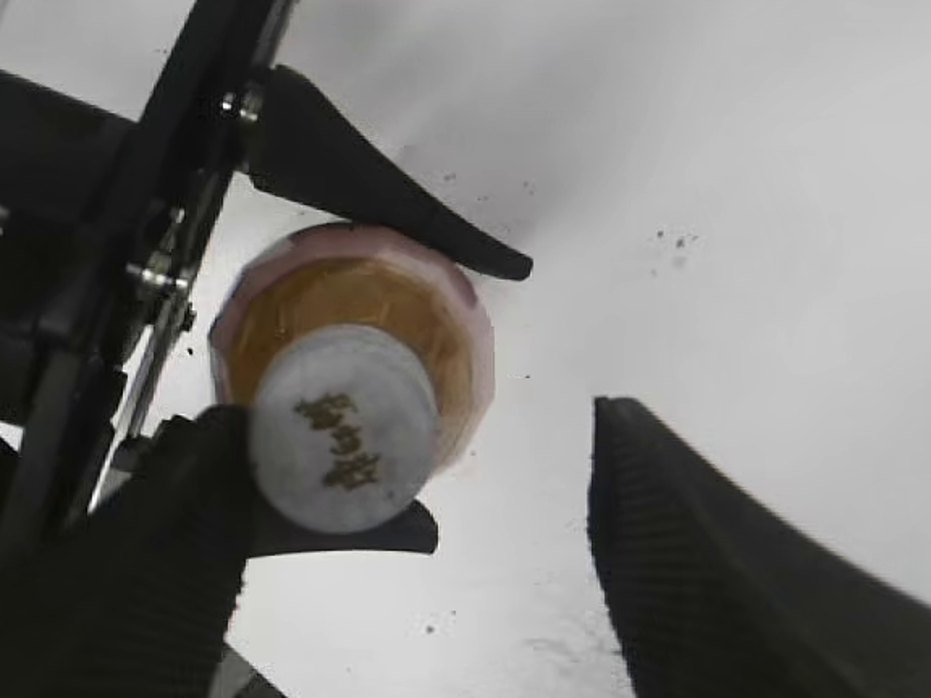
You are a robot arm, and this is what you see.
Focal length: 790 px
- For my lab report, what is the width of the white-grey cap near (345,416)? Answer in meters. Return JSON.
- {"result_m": 0.03}
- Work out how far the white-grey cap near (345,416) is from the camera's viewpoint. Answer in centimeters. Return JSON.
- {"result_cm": 11}
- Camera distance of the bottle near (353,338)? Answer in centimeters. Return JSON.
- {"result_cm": 12}
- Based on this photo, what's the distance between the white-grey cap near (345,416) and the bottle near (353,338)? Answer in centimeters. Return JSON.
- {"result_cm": 1}
